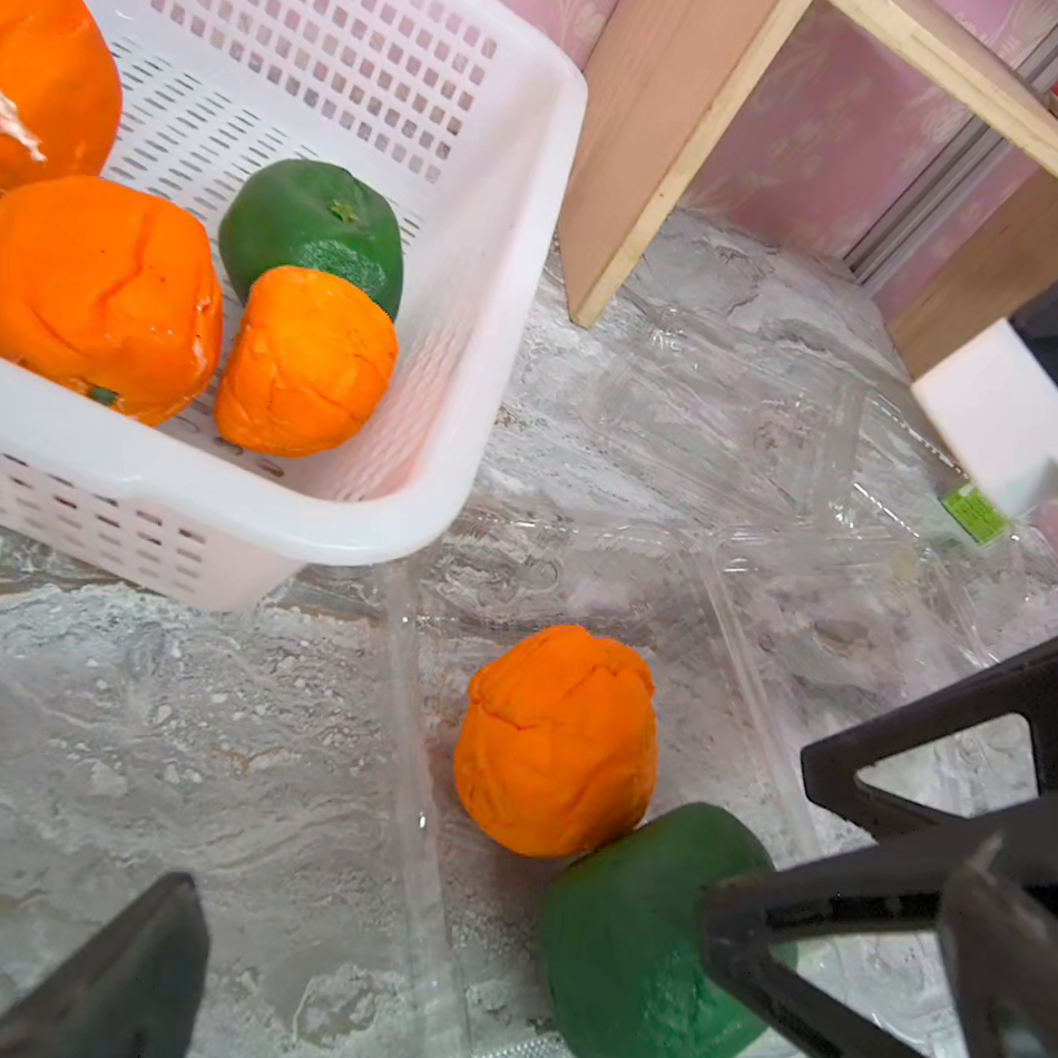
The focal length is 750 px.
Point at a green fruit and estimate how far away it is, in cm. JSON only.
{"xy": [307, 216], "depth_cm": 28.5}
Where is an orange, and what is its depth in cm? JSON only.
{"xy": [91, 262], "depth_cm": 21.1}
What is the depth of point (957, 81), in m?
0.373
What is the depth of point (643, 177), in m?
0.416
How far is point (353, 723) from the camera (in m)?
0.246
